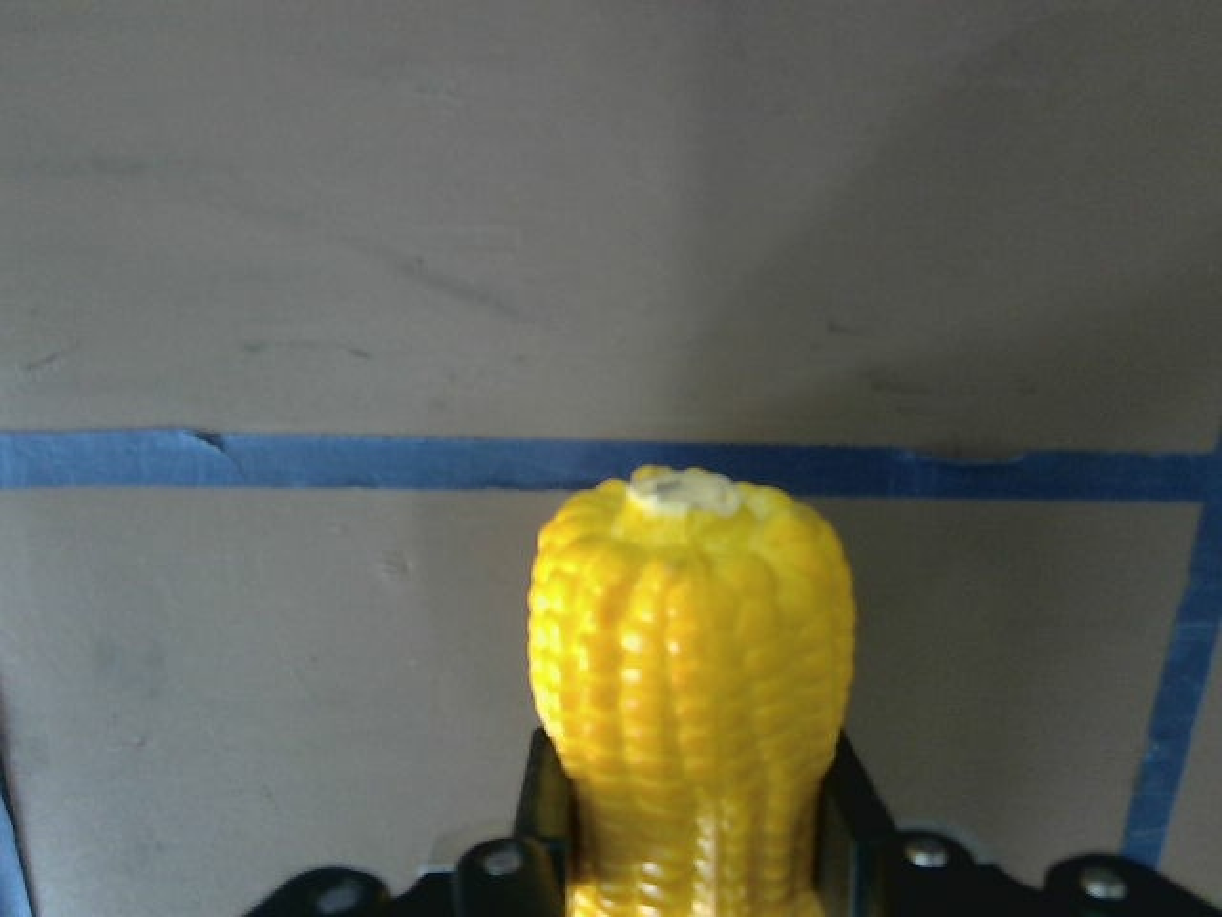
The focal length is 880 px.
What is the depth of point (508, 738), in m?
0.18
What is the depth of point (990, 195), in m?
0.15
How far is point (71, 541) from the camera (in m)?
0.16
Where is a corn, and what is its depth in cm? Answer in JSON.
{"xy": [694, 612], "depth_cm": 12.1}
